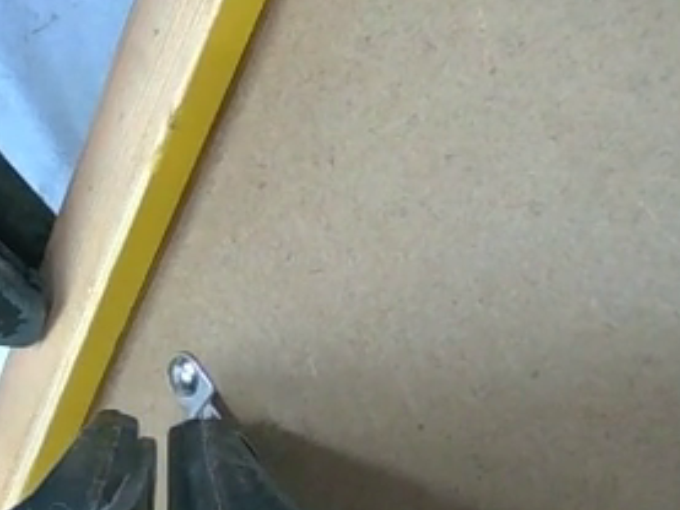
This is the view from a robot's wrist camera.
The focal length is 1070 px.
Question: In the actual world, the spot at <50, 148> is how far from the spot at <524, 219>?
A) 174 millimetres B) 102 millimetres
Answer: B) 102 millimetres

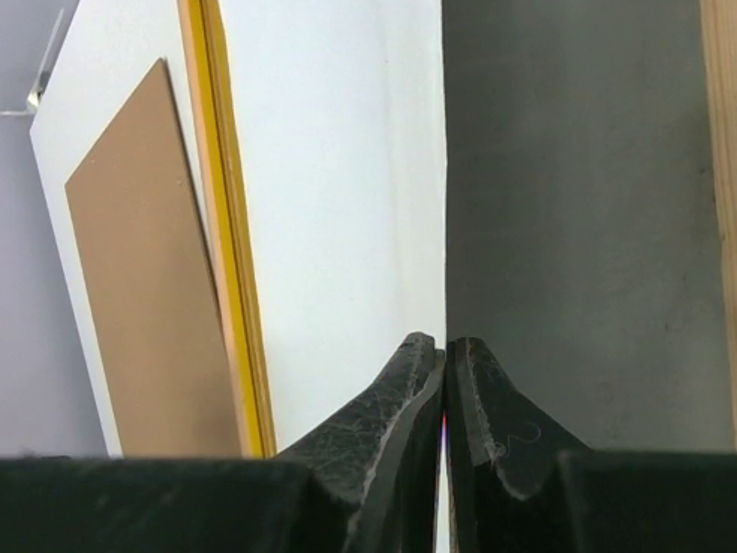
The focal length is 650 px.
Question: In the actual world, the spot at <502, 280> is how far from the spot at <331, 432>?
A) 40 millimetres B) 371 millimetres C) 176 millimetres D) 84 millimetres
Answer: C) 176 millimetres

